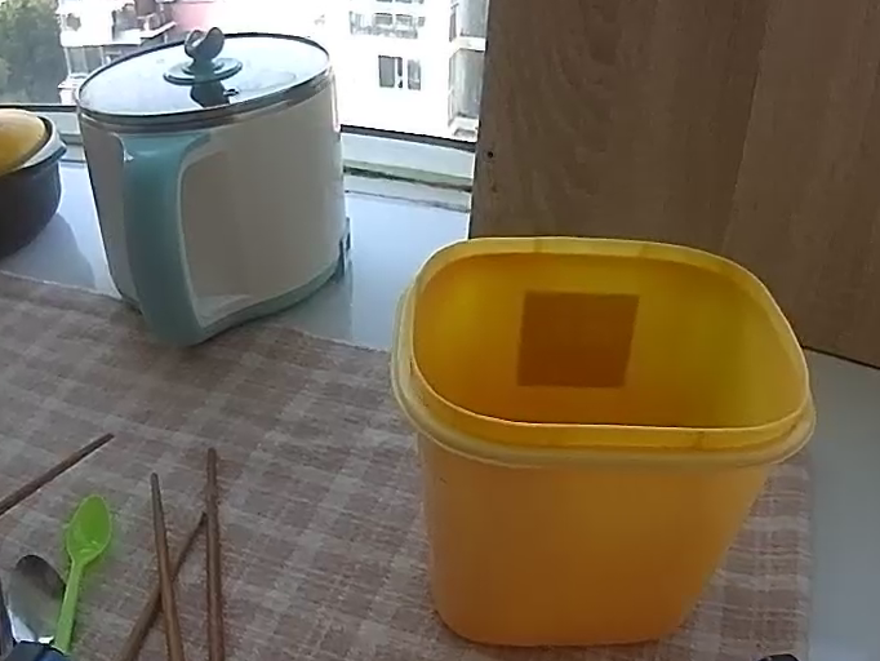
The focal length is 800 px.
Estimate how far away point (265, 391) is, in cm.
46.0
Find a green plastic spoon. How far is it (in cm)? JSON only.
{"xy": [87, 532], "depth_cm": 37.4}
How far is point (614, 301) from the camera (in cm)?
32.7
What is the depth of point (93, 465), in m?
0.417
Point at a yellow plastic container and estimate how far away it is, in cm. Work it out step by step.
Location: (603, 403)
Endpoints: (602, 239), (602, 643)
Size in pixels = 643 − 239 = 404 px
Actual size ≈ 16.9 cm
Distance = focal length × actual size ÷ size in pixels = 800 × 16.9 ÷ 404 = 33.5 cm
